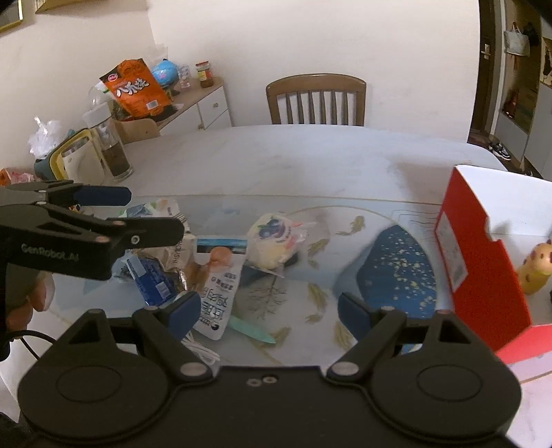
Can you tell me which is farther away, the orange snack bag at (136, 88) or the wooden chair at (316, 84)? Answer in JSON. -> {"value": "wooden chair"}
what is distance of the teal strip at (252, 331) to the camera
I need it in inches. Answer in JSON. -> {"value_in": 10.1}
Using depth, how far is the blue packet at (148, 279) from point (196, 60) in inches? Answer in JSON. -> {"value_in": 49.1}
the depth at the blue packet at (148, 279) in inches? Answer in JSON. -> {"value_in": 11.3}
Could you figure out which of the red box at (480, 248) and point (67, 118) is farther away? Answer in JSON. -> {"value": "point (67, 118)"}
